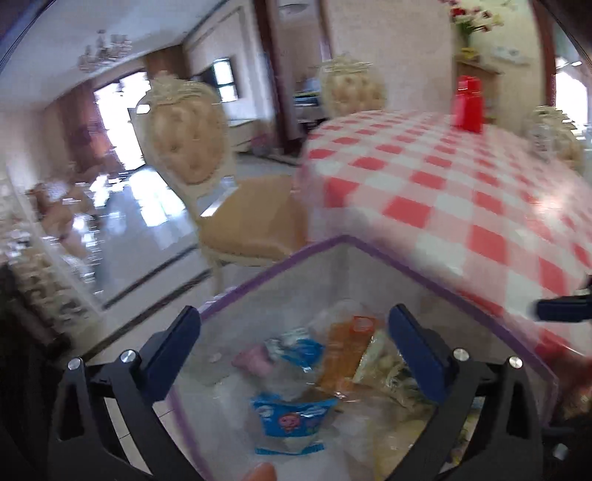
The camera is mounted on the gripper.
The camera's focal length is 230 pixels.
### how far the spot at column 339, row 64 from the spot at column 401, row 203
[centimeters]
Roughly 136.7 centimeters.

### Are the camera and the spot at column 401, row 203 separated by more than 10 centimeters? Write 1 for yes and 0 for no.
1

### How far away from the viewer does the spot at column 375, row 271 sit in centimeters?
Maybe 25.0 centimeters.

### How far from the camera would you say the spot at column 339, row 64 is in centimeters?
Approximately 109.5 centimeters.

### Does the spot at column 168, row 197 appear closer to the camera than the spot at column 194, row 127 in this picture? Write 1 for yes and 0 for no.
0

